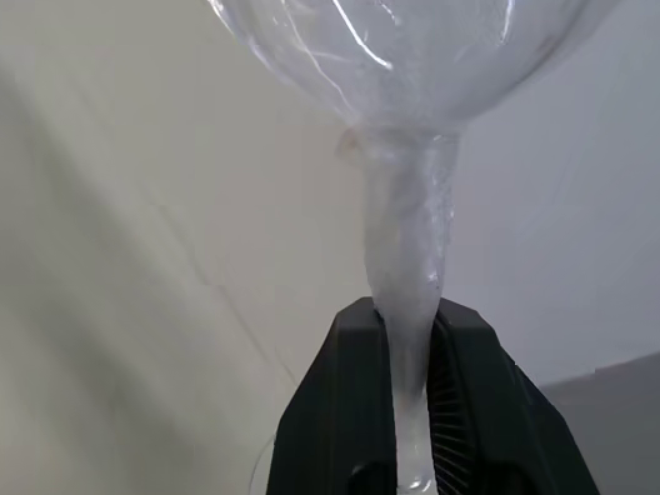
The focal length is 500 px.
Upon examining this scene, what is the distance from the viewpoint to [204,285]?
0.849 feet

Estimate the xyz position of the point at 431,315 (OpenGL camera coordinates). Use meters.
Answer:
(0.017, -0.012, -0.082)

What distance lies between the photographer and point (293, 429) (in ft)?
0.21

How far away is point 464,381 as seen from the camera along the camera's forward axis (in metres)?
0.07

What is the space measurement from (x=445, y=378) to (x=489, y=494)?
0.69 inches

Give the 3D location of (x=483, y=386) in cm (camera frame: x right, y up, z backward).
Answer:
(2.1, -1.9, -6.6)

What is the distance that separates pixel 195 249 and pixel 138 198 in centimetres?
4.1

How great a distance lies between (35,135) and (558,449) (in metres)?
0.22

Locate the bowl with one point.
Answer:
(418, 29)

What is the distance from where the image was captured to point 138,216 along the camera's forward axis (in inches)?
9.29

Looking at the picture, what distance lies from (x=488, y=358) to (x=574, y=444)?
0.02m

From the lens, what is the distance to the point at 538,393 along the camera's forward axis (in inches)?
2.69

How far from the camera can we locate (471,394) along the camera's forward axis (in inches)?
2.56

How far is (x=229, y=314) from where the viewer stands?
26.6 centimetres

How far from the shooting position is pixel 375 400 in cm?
6.4
